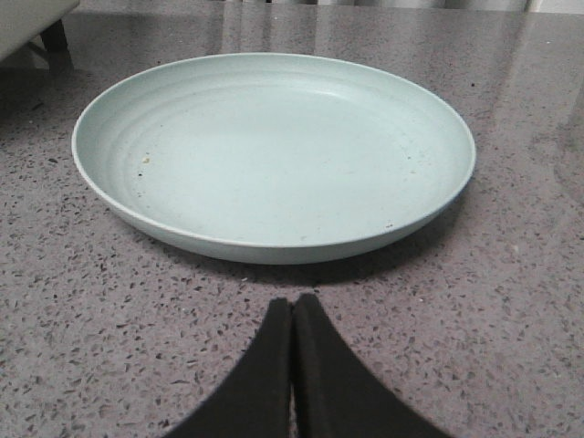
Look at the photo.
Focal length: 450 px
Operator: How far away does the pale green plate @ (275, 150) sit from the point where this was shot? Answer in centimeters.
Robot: 26.5 cm
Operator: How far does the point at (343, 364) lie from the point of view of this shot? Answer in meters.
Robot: 0.081 m
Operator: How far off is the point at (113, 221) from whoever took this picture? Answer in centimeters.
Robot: 21.3 cm
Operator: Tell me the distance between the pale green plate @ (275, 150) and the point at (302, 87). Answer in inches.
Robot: 3.1 in
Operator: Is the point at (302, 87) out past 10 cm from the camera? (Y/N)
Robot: Y
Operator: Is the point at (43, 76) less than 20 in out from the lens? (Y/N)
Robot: Y
